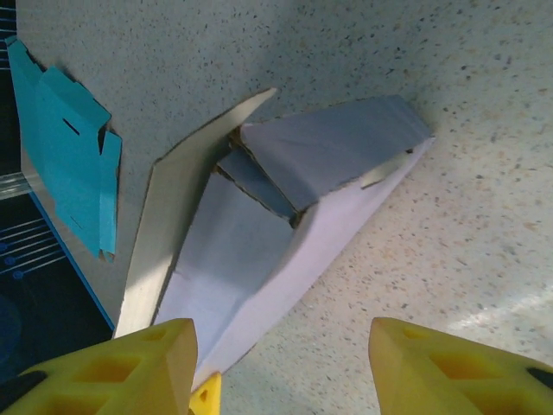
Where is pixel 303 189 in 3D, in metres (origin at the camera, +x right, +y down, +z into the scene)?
(0.007, -0.005, 0.087)

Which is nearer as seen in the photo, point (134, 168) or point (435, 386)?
point (435, 386)

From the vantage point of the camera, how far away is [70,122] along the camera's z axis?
43.9cm

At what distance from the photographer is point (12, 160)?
0.747 meters

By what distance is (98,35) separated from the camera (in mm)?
371

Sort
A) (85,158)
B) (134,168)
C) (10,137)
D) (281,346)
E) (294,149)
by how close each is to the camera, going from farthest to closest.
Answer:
1. (10,137)
2. (85,158)
3. (134,168)
4. (281,346)
5. (294,149)

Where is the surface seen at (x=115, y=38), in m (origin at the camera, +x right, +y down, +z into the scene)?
(-0.171, -0.182, 0.352)

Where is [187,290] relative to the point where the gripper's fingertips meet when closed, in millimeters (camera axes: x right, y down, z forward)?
(-33, -7, 24)

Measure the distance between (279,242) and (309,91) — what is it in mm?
168

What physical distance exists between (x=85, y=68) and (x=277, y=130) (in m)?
0.425

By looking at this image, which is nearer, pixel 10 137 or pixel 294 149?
pixel 294 149

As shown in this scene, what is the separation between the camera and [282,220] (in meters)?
0.083

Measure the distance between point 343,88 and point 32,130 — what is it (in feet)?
1.900

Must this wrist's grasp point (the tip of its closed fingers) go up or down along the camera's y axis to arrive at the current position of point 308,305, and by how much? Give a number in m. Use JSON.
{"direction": "down", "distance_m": 0.048}

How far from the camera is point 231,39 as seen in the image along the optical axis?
255 mm

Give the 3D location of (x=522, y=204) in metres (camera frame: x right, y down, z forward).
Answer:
(0.125, -0.003, 0.171)

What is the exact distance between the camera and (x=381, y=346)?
0.084 metres

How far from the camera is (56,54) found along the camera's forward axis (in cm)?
45.3

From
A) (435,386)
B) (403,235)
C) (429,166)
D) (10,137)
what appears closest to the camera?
(435,386)

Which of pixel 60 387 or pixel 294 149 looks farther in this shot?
pixel 294 149

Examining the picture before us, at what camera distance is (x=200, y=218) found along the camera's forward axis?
0.097 metres

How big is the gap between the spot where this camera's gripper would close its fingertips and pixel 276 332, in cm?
26.1

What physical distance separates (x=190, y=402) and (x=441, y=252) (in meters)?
0.172

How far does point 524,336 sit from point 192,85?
11.98 inches

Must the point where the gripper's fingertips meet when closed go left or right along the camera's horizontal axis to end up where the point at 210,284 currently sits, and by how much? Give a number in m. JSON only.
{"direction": "left", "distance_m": 0.023}

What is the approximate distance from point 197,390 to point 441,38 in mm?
230

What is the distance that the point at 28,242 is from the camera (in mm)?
757
